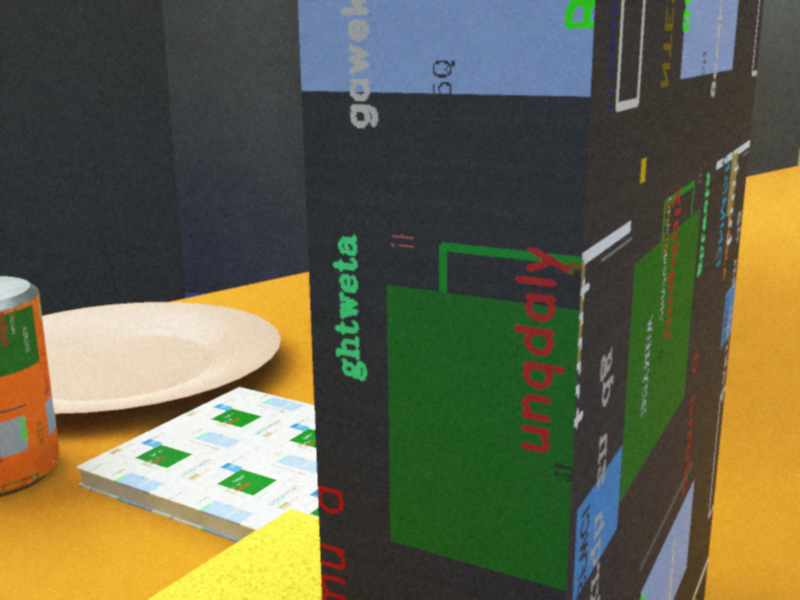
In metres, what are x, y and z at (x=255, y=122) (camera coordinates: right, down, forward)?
(-0.497, -0.610, 3.050)

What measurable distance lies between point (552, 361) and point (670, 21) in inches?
3.38

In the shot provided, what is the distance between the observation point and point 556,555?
0.591ft

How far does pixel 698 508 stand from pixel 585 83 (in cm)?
23.6

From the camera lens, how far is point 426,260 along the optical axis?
0.582ft

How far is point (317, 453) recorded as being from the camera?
20.4 centimetres

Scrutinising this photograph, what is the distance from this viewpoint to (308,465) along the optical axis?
1.630ft

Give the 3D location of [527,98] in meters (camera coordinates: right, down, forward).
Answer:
(0.023, -0.036, 0.159)

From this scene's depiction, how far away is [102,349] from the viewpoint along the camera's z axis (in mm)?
713

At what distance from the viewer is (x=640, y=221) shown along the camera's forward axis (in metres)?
0.198

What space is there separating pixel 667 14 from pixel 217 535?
1.137 ft

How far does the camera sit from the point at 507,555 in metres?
0.186

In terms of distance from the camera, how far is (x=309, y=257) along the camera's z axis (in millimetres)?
191

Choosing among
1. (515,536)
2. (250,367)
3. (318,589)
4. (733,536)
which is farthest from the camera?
(250,367)

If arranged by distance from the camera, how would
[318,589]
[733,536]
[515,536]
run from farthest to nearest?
[733,536] → [318,589] → [515,536]

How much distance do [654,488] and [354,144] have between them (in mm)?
140

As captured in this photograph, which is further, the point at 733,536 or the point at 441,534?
the point at 733,536

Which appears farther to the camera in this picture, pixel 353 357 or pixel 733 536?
pixel 733 536

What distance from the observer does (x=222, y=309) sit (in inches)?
30.39

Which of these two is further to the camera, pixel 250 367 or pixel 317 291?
pixel 250 367

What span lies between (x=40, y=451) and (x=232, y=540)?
13.6 cm

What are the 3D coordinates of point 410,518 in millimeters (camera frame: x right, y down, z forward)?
(2, 48, 196)

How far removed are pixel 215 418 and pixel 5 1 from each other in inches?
64.61
